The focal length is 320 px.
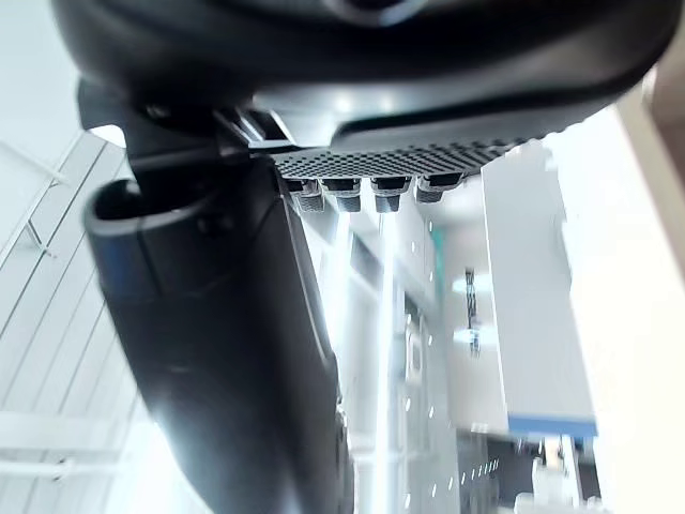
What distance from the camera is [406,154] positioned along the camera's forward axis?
0.076 meters

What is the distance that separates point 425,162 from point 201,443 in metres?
0.081

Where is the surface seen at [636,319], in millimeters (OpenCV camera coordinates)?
(253, 51, 286)

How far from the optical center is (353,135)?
6.2 centimetres

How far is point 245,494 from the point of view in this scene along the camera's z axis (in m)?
0.068

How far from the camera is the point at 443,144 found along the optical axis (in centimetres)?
6.5

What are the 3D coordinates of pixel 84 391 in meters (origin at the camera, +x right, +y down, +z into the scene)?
(-1.400, 0.679, 1.686)

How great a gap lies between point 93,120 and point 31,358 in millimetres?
2227

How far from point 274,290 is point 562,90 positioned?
5.6 centimetres

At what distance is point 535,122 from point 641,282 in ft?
0.999

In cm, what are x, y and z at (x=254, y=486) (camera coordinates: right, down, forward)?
(-2.0, 4.7, 6.8)

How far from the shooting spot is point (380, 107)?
5.3 centimetres

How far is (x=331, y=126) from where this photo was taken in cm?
6.1

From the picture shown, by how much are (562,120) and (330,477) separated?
3.58 inches

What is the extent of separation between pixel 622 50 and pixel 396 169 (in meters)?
0.059

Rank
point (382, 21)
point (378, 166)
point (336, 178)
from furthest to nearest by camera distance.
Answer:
point (336, 178)
point (378, 166)
point (382, 21)

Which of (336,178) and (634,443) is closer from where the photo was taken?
(336,178)

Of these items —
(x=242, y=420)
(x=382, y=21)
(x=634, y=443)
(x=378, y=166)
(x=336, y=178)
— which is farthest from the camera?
(x=634, y=443)

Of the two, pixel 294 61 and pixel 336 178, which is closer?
pixel 294 61

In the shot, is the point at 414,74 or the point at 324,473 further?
the point at 324,473

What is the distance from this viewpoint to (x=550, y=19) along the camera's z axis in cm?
3.9

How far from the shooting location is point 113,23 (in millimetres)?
41

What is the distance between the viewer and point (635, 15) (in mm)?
37
